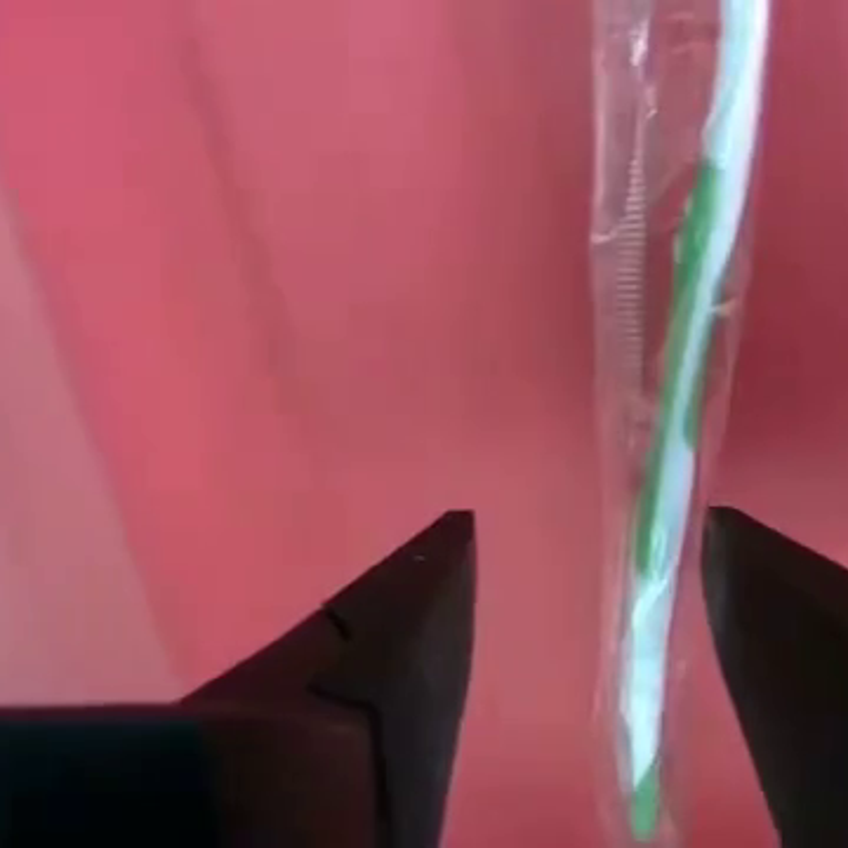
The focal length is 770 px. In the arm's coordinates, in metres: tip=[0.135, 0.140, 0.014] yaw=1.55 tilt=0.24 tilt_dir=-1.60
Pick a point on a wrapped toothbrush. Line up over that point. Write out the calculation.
Wrapped toothbrush: at (674, 448)
Going straight down, the gripper lands at: (621, 493)
Gap right in the image ~ 0.008 m
Gap up in the image ~ 0.009 m
Image right, in the arm's axes = (cos(yaw), sin(yaw)) = (cos(1.55), sin(1.55)) = (0.021, 1.000)
Image up, in the arm's axes = (-sin(yaw), cos(yaw)) = (-1.000, 0.021)
Move = gap right * image right + gap up * image up = 0.008 * (0.021, 1.000) + 0.009 * (-1.000, 0.021) = (-0.009, 0.008) m
New position = tip + move = (0.135, 0.140) + (-0.009, 0.008) = (0.126, 0.148) m
Length of the move = sqrt((-0.009)**2 + 0.008**2) = 0.012 m
Lined up before the move (within 0.02 m)? 0.012 < 0.02, so yes
